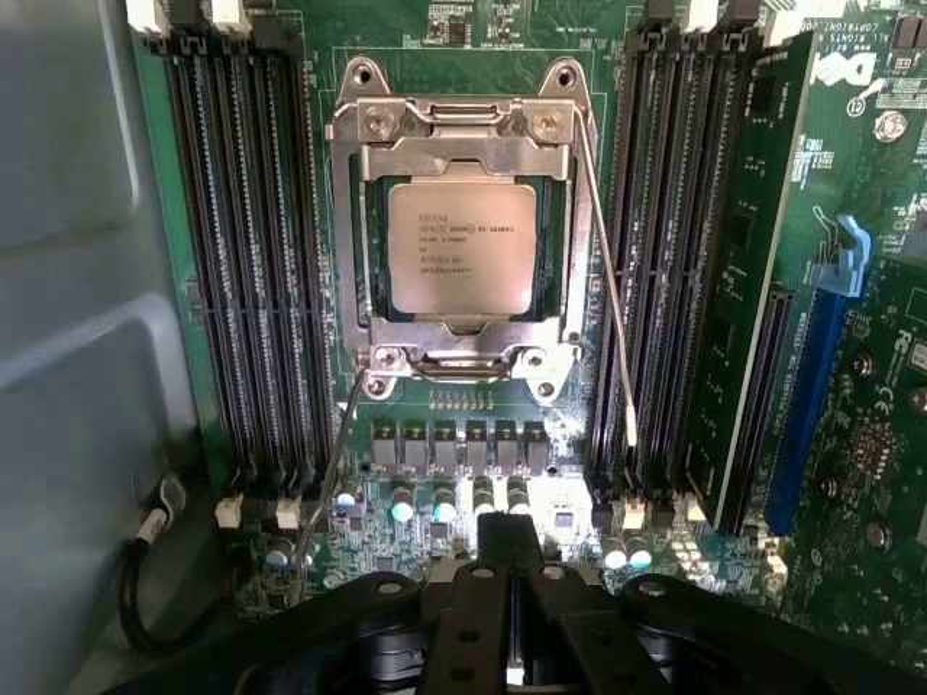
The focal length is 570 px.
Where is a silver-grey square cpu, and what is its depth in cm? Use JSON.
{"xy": [462, 246], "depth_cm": 16.7}
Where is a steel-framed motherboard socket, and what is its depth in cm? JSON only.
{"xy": [352, 216], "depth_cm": 16.8}
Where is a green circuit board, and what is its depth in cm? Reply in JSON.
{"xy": [869, 197], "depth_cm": 16.9}
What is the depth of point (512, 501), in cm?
20.3
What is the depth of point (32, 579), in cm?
12.9
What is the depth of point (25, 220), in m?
0.123
